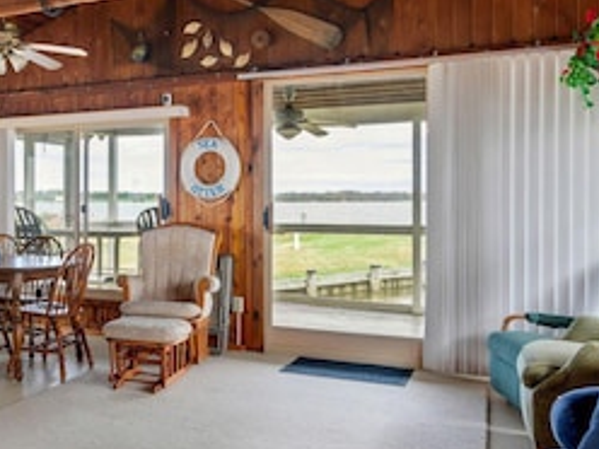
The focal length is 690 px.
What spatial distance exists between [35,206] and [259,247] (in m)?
2.40

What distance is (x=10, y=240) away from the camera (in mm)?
5998

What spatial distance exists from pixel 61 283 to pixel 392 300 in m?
4.06

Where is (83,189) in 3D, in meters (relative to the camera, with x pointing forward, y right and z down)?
(6.29, -2.04, -0.33)

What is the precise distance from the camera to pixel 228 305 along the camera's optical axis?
554 centimetres

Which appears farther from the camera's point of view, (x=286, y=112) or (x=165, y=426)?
(x=286, y=112)

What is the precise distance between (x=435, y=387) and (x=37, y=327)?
3.20 metres

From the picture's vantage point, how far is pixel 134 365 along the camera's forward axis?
15.4 ft

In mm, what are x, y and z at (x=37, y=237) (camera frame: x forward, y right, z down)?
(5924, -2358, 127)

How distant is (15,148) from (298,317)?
3.24 m

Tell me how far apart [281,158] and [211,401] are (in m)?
2.75

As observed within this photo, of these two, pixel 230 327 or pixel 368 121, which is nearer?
pixel 230 327

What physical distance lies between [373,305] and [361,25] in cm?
363

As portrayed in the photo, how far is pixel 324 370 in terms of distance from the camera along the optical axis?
520 cm

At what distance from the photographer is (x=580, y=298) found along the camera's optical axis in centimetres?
503

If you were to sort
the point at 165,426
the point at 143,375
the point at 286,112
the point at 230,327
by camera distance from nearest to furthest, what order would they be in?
1. the point at 165,426
2. the point at 143,375
3. the point at 230,327
4. the point at 286,112

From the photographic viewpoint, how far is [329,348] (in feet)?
18.3

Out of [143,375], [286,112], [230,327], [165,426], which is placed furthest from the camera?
[286,112]

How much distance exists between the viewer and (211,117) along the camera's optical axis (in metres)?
5.71

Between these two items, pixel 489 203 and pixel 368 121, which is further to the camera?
pixel 368 121

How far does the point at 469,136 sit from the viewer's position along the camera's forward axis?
17.0ft

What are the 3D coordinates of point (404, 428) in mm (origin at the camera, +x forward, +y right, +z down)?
(4037, 506, 1089)

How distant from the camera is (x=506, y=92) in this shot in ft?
16.8
